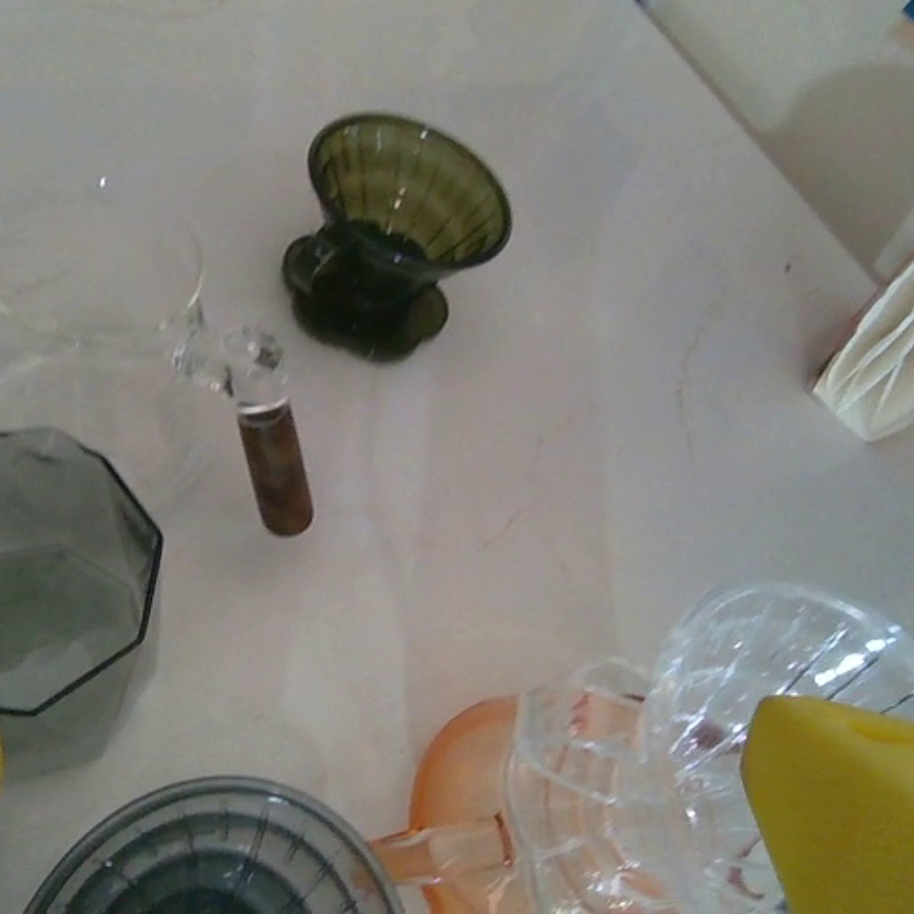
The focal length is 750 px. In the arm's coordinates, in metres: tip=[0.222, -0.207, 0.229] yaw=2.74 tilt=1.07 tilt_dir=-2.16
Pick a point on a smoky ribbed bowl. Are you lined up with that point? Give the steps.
Smoky ribbed bowl: at (208, 854)
Spot straight below the gripper: (198, 857)
Error right in the image ≈ 0.003 m
Error up in the image ≈ 0.001 m
Image right, in the arm's axes = (cos(yaw), sin(yaw)) = (cos(2.74), sin(2.74)) = (-0.920, 0.391)
Image up, in the arm's axes = (-sin(yaw), cos(yaw)) = (-0.391, -0.920)
Move = error right × image right + error up × image up = 0.003 × (-0.920, 0.391) + 0.001 × (-0.391, -0.920) = (-0.003, 0.000) m
Goal = tip + move = (0.222, -0.207) + (-0.003, 0.000) = (0.219, -0.207) m
Distance to move = √((-0.003)² + 0.000²) = 0.003 m
Lined up (within 0.02 m)? 0.003 < 0.02, so yes
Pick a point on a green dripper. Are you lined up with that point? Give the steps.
Green dripper: at (397, 200)
Spot straight below the gripper: (198, 857)
Error right in the image ≈ 0.069 m
Error up in the image ≈ 0.316 m
Image right, in the arm's axes = (cos(yaw), sin(yaw)) = (cos(2.74), sin(2.74)) = (-0.920, 0.391)
Image up, in the arm's axes = (-sin(yaw), cos(yaw)) = (-0.391, -0.920)
Move = error right × image right + error up × image up = 0.069 × (-0.920, 0.391) + 0.316 × (-0.391, -0.920) = (-0.187, -0.264) m
Goal = tip + move = (0.222, -0.207) + (-0.187, -0.264) = (0.035, -0.471) m
Distance to move = √((-0.187)² + (-0.264)²) = 0.324 m
Lined up (within 0.02 m)? 0.324 ≥ 0.02, so no
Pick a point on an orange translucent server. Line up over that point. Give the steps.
Orange translucent server: at (482, 821)
Spot straight below the gripper: (198, 857)
Error right in the image ≈ 0.088 m
Error up in the image ≈ 0.011 m
Image right, in the arm's axes = (cos(yaw), sin(yaw)) = (cos(2.74), sin(2.74)) = (-0.920, 0.391)
Image up, in the arm's axes = (-sin(yaw), cos(yaw)) = (-0.391, -0.920)
Move = error right × image right + error up × image up = 0.088 × (-0.920, 0.391) + 0.011 × (-0.391, -0.920) = (-0.085, 0.024) m
Goal = tip + move = (0.222, -0.207) + (-0.085, 0.024) = (0.137, -0.183) m
Distance to move = √((-0.085)² + 0.024²) = 0.088 m
Lined up before the move (within 0.02 m)? 0.088 ≥ 0.02, so no
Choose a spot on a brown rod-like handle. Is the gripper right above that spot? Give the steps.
Brown rod-like handle: at (277, 467)
Spot straight below the gripper: (198, 857)
Error right in the image ≈ 0.013 m
Error up in the image ≈ 0.128 m
Image right, in the arm's axes = (cos(yaw), sin(yaw)) = (cos(2.74), sin(2.74)) = (-0.920, 0.391)
Image up, in the arm's axes = (-sin(yaw), cos(yaw)) = (-0.391, -0.920)
Move = error right × image right + error up × image up = 0.013 × (-0.920, 0.391) + 0.128 × (-0.391, -0.920) = (-0.062, -0.113) m
Goal = tip + move = (0.222, -0.207) + (-0.062, -0.113) = (0.160, -0.320) m
Distance to move = √((-0.062)² + (-0.113)²) = 0.129 m
Lined up (within 0.02 m)? 0.129 ≥ 0.02, so no
